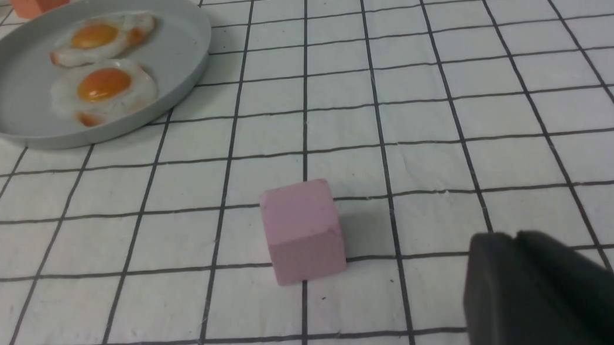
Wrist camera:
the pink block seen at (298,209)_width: 3 centimetres
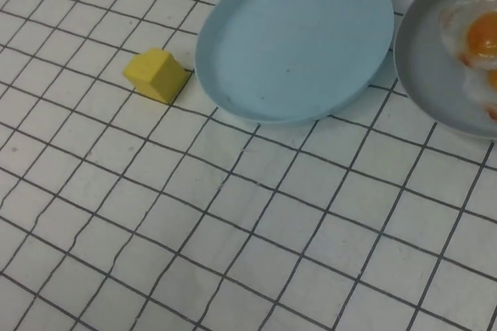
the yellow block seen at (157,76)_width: 5 centimetres
